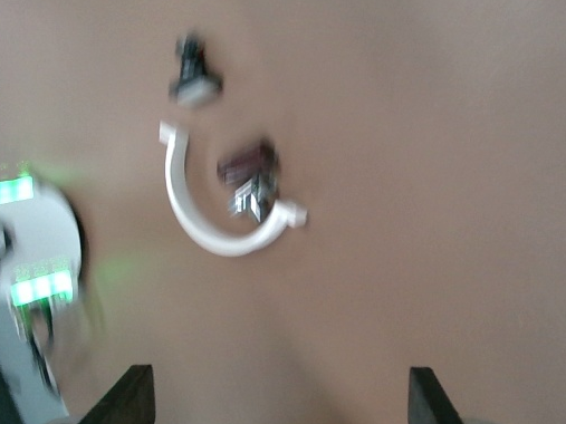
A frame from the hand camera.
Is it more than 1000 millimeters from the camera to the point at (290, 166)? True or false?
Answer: false
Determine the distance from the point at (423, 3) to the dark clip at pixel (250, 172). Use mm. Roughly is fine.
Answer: 216 millimeters
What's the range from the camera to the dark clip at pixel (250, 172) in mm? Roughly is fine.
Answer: 441 millimeters
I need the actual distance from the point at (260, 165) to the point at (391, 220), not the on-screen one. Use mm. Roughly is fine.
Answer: 138 millimeters
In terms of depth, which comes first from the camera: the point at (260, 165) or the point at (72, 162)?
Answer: the point at (260, 165)
